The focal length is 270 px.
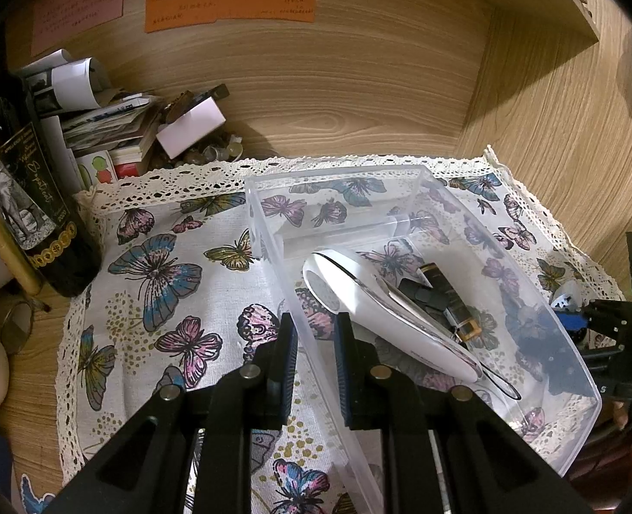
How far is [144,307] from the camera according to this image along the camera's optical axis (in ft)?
0.577

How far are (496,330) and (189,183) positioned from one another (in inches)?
12.87

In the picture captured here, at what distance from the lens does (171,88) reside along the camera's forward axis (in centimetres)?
24.1

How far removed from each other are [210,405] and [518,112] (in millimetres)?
506

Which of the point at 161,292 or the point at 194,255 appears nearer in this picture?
the point at 161,292

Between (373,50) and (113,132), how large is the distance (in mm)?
338

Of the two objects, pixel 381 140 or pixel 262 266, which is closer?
pixel 262 266

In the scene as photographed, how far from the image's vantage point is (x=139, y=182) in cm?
21.2

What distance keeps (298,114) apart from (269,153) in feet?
0.229

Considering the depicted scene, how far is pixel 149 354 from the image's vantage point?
0.152 meters

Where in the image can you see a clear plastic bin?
(577, 364)

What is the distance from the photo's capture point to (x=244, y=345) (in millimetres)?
169

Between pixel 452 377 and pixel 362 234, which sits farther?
pixel 362 234

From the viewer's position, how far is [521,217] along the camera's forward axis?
327 millimetres

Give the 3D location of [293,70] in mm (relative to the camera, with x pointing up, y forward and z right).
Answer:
(243, 281, -30)

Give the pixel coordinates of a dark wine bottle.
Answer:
(25, 192)

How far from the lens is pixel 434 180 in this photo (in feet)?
0.701

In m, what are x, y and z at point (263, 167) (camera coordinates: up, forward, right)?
(0.095, 0.268, -0.057)

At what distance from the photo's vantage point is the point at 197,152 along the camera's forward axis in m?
0.248
